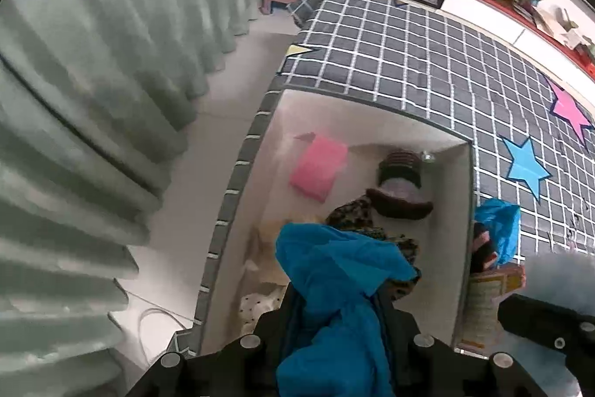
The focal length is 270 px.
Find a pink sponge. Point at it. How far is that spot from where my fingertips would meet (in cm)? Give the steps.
Where the fingertips would meet: pixel (335, 292), depth ≈ 13.1 cm
Pink sponge: pixel (314, 175), depth ≈ 29.1 cm
Forward = object depth - fingertip depth = 29.1 - 13.1 = 16.0 cm
Right of the fingertips ≈ -2.4 cm
Down from the fingertips ≈ -8.6 cm
Distance = √(forward² + right² + down²) = √(16.0² + (-2.4)² + (-8.6)²) = 18.3 cm
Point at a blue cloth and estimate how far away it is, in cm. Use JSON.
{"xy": [336, 391], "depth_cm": 6.3}
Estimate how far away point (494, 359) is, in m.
0.063
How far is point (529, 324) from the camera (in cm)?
8.7
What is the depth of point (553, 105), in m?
0.417
